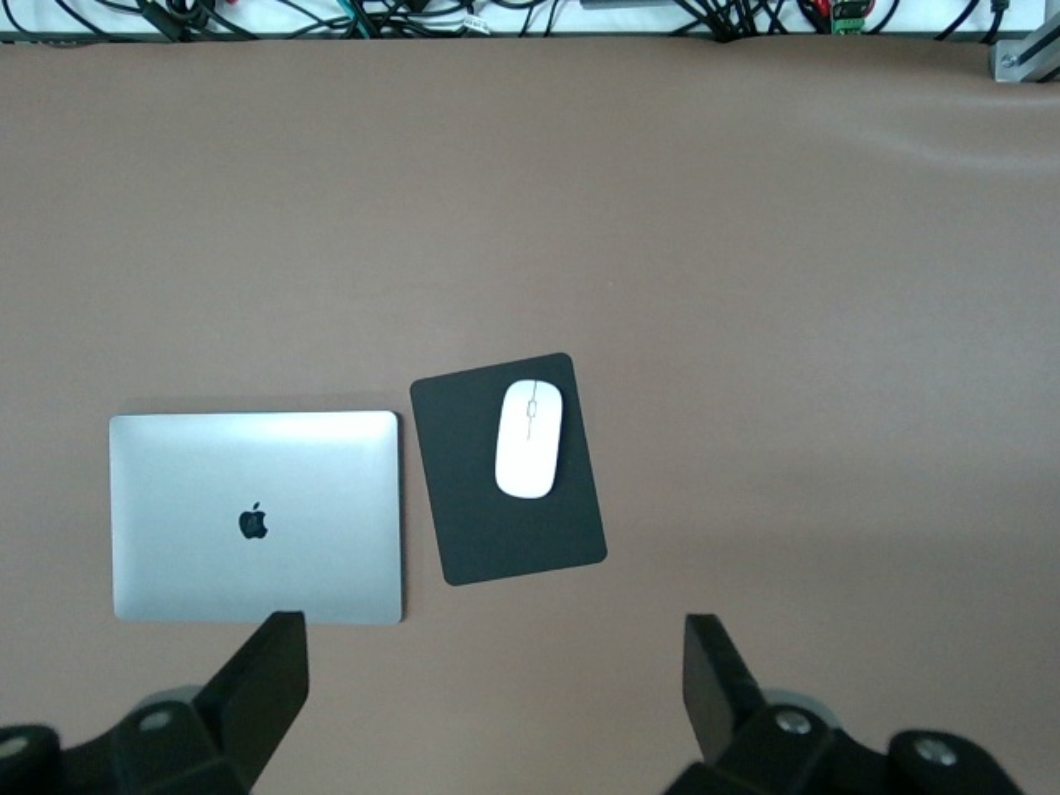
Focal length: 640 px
- Let me know the depth of the mouse @ (532,409).
- approximately 61.5 centimeters
- Along its longest axis, how long is the mouse @ (532,409)?
- approximately 11.5 centimeters
- Teleop here, how wide is the mouse @ (532,409) so I can set the jaws?
- approximately 5.9 centimeters
